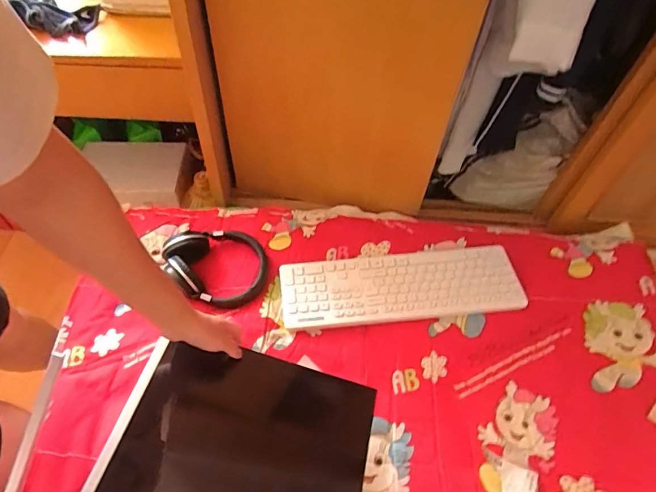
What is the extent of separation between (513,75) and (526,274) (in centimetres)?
36.5

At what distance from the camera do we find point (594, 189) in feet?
3.007

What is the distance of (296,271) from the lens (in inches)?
32.28

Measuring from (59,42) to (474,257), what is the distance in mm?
901

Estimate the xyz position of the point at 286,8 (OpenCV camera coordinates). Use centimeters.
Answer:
(-6.5, -36.0, 65.9)

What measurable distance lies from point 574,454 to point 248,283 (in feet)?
1.911

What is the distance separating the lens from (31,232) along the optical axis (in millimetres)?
404

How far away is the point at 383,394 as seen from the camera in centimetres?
71.9

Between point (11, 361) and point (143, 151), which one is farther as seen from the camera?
point (143, 151)

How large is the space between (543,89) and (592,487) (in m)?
0.631

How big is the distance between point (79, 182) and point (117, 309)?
0.443 metres

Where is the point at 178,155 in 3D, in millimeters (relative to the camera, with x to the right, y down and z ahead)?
(-442, -266, 1262)

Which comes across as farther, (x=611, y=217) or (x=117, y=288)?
(x=611, y=217)

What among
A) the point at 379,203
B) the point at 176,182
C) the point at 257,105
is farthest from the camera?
the point at 176,182

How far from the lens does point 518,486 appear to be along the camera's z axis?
65.1cm

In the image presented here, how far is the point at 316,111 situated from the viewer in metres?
0.892

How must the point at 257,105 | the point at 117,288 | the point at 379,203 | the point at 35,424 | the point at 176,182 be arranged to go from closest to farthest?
1. the point at 117,288
2. the point at 35,424
3. the point at 257,105
4. the point at 379,203
5. the point at 176,182

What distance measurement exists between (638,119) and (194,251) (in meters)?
0.827

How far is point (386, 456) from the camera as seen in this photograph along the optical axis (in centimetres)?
67.5

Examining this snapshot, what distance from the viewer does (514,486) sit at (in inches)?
25.58

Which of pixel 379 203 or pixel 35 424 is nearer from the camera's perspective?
pixel 35 424

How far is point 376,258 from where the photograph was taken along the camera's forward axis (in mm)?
847

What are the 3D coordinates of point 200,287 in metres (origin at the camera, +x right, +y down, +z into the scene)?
(-0.231, 0.074, 0.776)
